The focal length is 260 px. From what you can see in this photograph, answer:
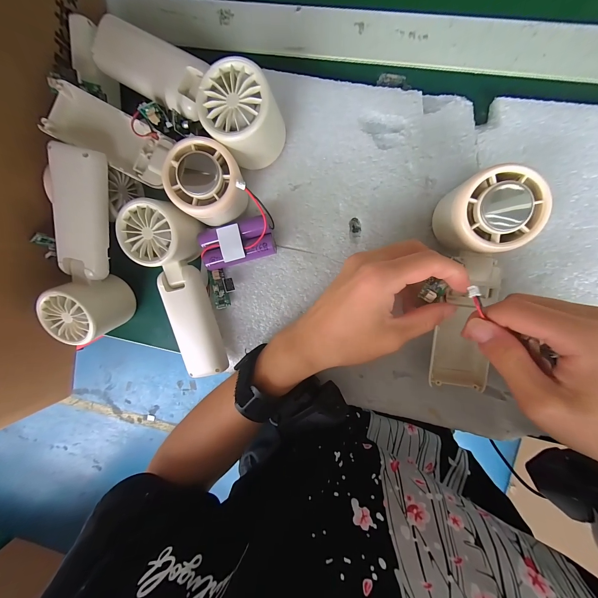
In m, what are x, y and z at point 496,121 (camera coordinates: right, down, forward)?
(0.159, -0.143, 0.209)

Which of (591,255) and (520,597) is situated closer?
(520,597)

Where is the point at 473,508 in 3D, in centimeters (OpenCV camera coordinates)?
(13.9, 16.6, 20.6)

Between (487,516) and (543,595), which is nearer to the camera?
(543,595)

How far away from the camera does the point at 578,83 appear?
0.21 meters

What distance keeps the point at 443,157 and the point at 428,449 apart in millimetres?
296

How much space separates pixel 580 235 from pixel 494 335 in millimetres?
134

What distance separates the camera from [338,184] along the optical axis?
232mm

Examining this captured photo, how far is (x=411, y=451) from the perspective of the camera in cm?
28.7

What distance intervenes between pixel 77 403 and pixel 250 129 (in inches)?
57.78

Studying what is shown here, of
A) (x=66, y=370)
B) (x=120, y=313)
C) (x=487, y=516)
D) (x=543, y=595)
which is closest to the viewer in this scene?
(x=543, y=595)

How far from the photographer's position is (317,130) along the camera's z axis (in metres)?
0.23

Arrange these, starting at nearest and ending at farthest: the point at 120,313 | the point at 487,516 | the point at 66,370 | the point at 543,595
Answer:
1. the point at 543,595
2. the point at 487,516
3. the point at 120,313
4. the point at 66,370

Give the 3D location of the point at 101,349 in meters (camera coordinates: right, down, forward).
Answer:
(-0.798, 0.203, 1.043)

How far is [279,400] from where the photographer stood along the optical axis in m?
0.23

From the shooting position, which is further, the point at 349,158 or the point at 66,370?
the point at 66,370

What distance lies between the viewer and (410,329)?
0.18 meters

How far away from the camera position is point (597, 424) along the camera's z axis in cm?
13.8

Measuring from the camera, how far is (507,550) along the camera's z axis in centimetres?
17.7

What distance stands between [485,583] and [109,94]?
476 millimetres

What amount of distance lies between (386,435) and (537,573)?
139 mm

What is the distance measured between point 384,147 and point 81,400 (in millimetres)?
1501

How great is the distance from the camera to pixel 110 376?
112.2cm
